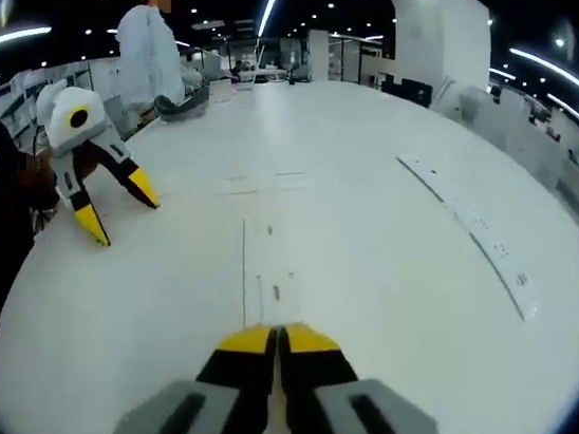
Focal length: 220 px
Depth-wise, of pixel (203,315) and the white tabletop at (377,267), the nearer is pixel (203,315).
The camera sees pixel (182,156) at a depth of 0.320 m.
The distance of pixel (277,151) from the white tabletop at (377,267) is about 0.227 m.
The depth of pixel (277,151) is 0.318 m.
